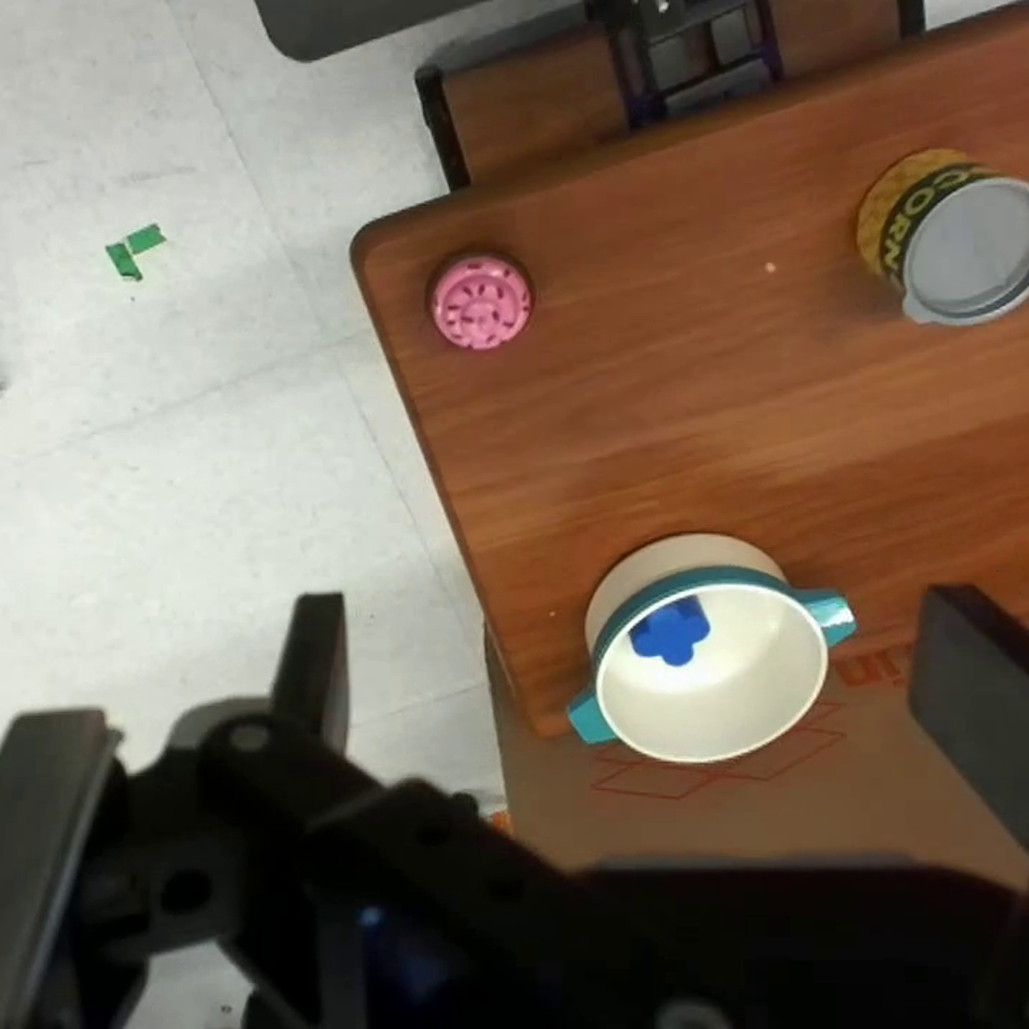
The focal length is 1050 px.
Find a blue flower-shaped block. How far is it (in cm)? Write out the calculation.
Pixel: (666, 633)
Edges: (636, 652), (706, 620)
Size in the image = sqrt((706 - 636)^2 + (652 - 620)^2) = 77 px
Real size: about 4.3 cm
Distance from the camera = focal length * real size / size in the image = 1050 * 4.3 / 77 = 58.6 cm
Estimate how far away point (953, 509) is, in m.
0.60
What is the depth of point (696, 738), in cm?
61.9
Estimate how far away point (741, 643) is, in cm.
61.4
